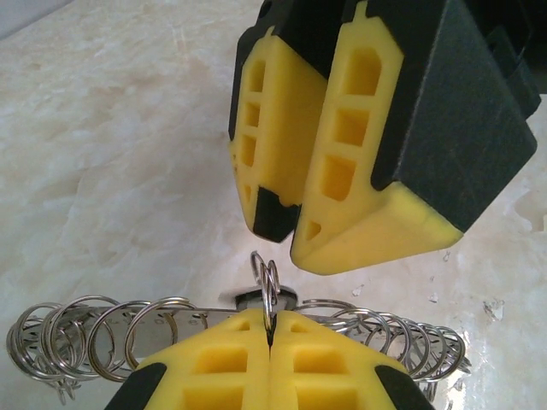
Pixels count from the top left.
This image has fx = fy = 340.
Of pixel column 524, row 86 and pixel column 255, row 241, the one in front from the camera's view is pixel column 524, row 86.
In this photo, of pixel column 39, row 125 and pixel column 247, row 231, the more distant one is pixel column 39, row 125.
Going straight from pixel column 97, row 178 to pixel column 524, row 86 covers 30 cm.
The camera's distance to pixel column 349, row 297 comes out to 24 cm.
Between pixel column 97, row 178 and pixel column 234, row 374, the one that comes first in depth is pixel column 234, row 374.
The real-world distance between pixel column 255, row 241 and pixel column 247, row 231 is approximately 1 cm.
